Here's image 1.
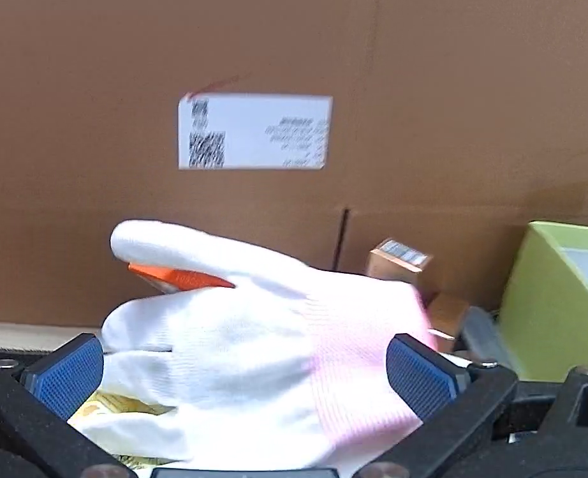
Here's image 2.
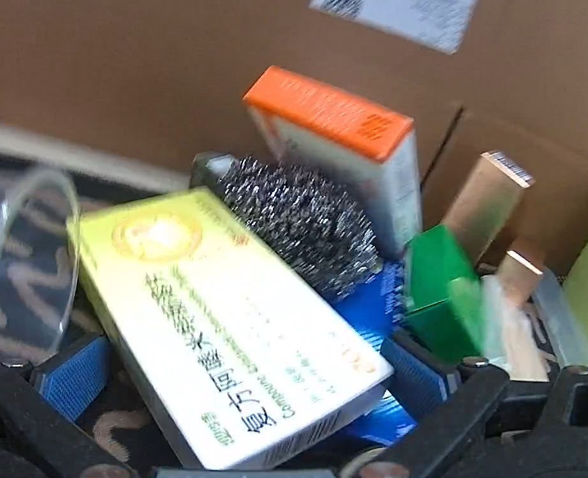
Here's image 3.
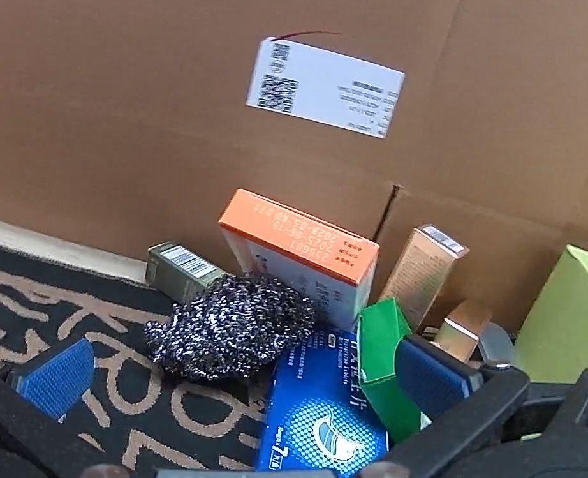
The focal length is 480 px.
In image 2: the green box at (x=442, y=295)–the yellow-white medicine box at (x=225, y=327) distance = 9 cm
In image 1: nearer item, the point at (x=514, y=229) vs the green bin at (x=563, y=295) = the green bin at (x=563, y=295)
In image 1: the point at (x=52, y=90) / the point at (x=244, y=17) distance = 10 cm
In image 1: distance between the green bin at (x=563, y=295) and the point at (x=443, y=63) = 15 cm
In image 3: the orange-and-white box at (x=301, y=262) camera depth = 18 cm
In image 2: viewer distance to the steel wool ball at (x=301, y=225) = 19 cm
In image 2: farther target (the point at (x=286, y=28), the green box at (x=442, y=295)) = the point at (x=286, y=28)
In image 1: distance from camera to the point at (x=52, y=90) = 20 cm
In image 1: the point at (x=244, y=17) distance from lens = 21 cm
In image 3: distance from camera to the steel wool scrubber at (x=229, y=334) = 20 cm
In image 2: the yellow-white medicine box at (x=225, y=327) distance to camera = 13 cm
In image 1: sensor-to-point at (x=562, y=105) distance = 28 cm
